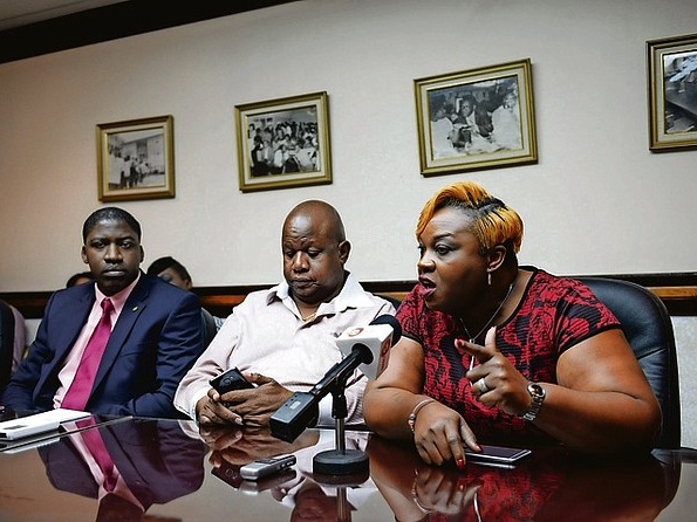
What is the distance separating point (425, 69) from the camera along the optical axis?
347 cm

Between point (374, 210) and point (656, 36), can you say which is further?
point (374, 210)

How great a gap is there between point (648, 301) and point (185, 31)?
3167 millimetres

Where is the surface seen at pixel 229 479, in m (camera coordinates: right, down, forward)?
(-0.23, 0.41, 1.37)

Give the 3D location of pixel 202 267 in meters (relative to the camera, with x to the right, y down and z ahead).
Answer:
(-0.82, 0.04, 4.03)

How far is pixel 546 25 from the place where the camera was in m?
3.22

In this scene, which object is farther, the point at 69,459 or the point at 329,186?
the point at 329,186

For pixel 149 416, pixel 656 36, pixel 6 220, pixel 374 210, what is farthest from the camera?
pixel 6 220

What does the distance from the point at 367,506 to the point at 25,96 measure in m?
4.29

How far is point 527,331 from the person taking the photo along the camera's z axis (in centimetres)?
167

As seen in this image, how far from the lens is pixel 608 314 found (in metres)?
1.57

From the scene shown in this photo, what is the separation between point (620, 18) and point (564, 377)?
6.95ft

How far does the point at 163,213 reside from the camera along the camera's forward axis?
415 centimetres

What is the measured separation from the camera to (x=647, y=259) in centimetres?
304

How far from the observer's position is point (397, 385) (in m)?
1.74

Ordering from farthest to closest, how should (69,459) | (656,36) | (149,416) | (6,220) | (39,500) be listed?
(6,220) > (656,36) > (149,416) > (69,459) > (39,500)

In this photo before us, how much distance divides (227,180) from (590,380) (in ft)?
9.27

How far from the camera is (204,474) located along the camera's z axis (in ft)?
4.62

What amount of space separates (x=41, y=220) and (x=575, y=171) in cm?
323

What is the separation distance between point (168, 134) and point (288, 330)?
2007 mm

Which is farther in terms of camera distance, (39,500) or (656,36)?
(656,36)

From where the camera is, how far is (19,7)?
4.25m

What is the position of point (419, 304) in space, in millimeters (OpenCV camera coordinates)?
(188, 115, 1896)
